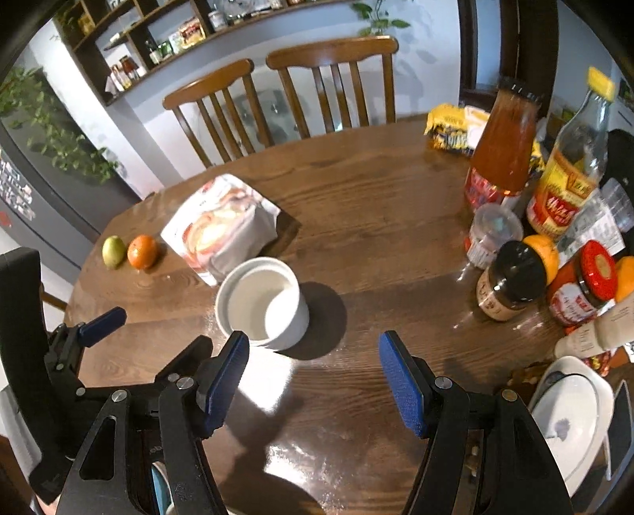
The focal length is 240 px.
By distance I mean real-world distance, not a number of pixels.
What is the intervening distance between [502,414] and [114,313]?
10.55 inches

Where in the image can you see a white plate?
(570,412)

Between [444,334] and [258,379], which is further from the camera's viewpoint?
[258,379]

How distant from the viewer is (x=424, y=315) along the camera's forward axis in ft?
0.757

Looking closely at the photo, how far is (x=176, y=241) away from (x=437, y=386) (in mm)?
390

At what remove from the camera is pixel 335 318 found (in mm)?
253

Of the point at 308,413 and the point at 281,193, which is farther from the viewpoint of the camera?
the point at 281,193

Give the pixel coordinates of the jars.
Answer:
(512,284)

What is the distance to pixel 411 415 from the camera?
0.242ft

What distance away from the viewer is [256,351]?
0.835ft

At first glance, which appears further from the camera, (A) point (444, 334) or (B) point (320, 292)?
(B) point (320, 292)

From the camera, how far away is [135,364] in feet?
0.925

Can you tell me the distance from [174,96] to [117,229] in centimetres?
68.2

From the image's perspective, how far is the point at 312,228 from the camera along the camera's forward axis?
0.316m

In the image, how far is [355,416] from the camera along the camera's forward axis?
7.87 inches

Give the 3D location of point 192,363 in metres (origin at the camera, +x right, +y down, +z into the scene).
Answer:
(-0.074, 0.056, 0.128)

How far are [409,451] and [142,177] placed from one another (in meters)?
1.610

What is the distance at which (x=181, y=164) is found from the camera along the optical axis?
4.135 feet

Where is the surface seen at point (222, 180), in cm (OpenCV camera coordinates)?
(-15.7, -15.4, 37.6)
